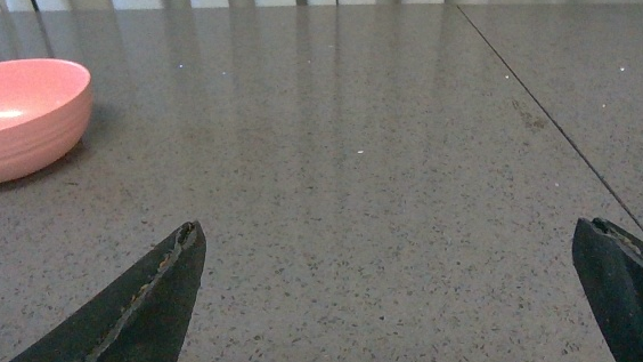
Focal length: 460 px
[INFO] left/right shift for the bowl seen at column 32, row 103: Left: 275 mm.
[INFO] TCP to the bowl along tool axis: 273 mm.
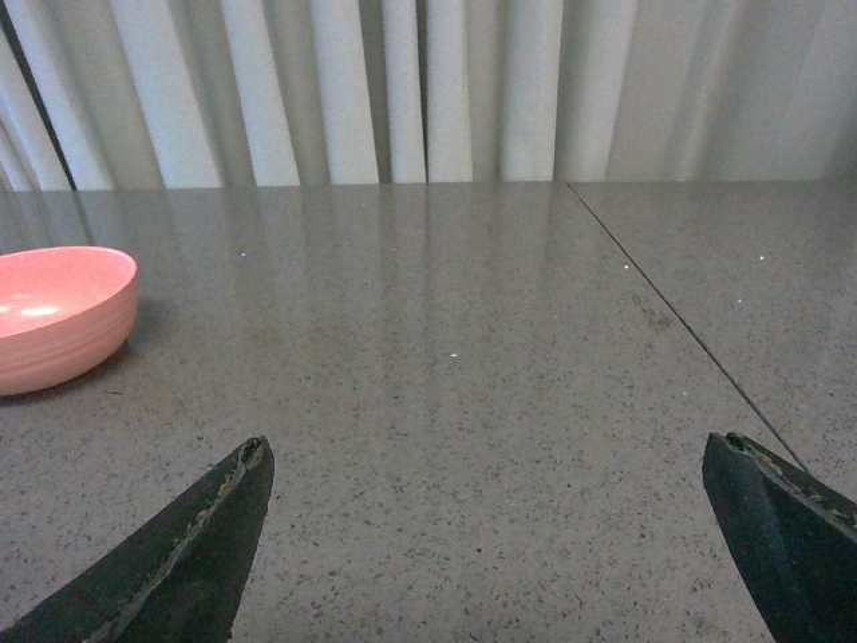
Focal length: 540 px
[INFO] left/right shift for the bowl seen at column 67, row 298: Left: 277 mm.
[INFO] TCP to the bowl along tool axis: 273 mm.
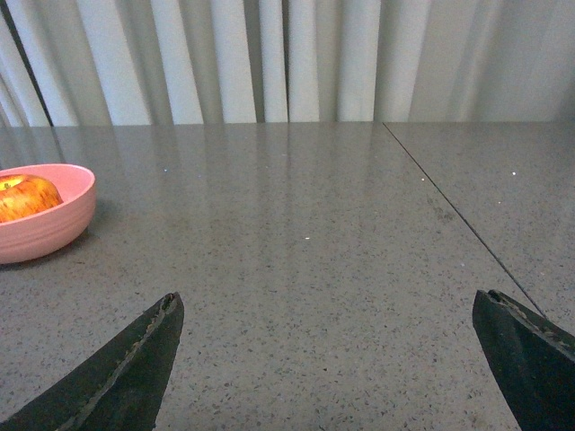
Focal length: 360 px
[INFO] left/right shift for the apple: Left: 239 mm.
[INFO] TCP to the apple along tool axis: 206 mm.
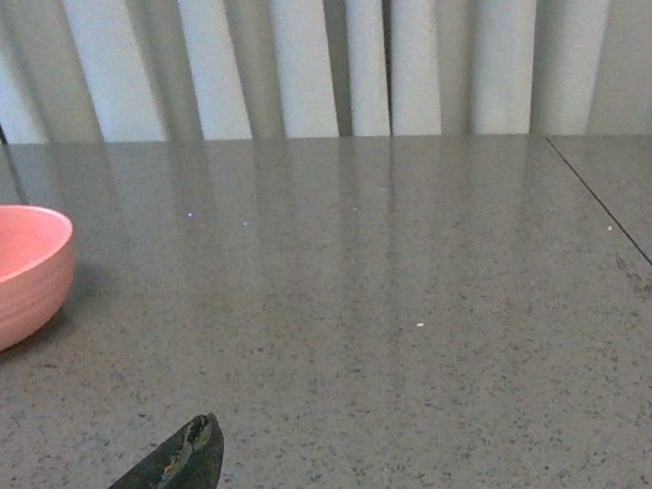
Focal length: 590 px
[INFO] left/right shift for the bowl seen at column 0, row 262: Left: 273 mm.
[INFO] TCP to the bowl along tool axis: 272 mm.
